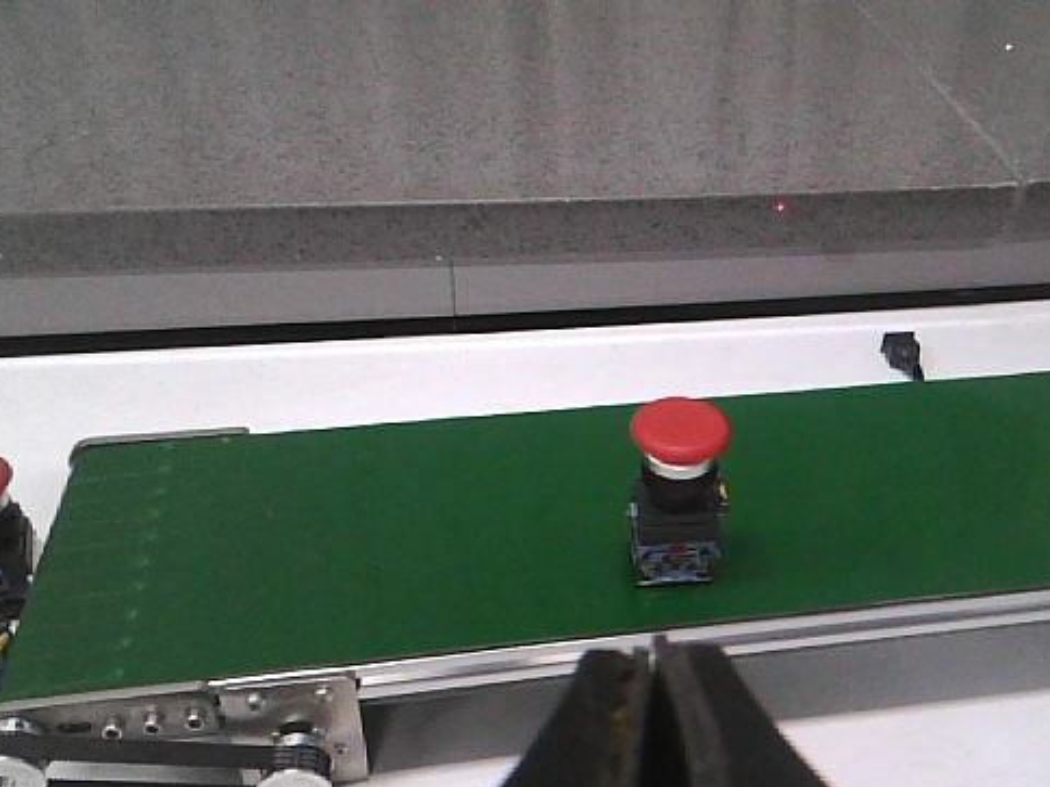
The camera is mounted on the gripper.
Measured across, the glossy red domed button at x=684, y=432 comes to 3.8 cm.
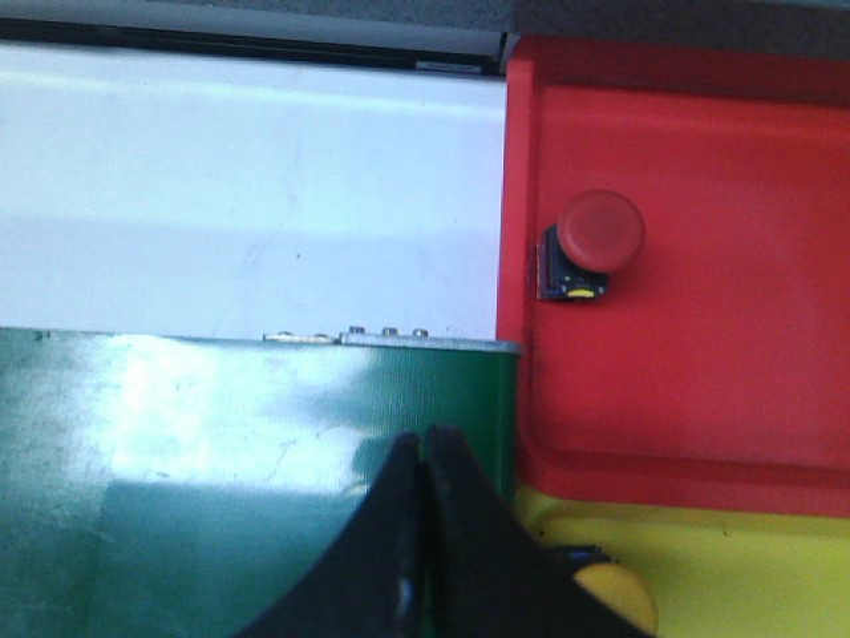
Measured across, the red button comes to 3.7 cm.
